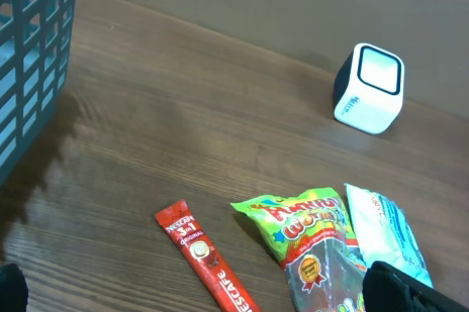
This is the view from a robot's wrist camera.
I need to know whether the small white barcode scanner is too wide for fingers that open to 0.3 m. Is it?
A: Yes
B: No
B: No

hey, quick one: if someone slid the small white barcode scanner over to the pale blue packet, would it be getting closer to the camera or farther from it?
A: closer
B: farther
A: closer

which way does the pale blue packet move in the image to get to the small white barcode scanner, up or down?
A: up
B: down
A: up

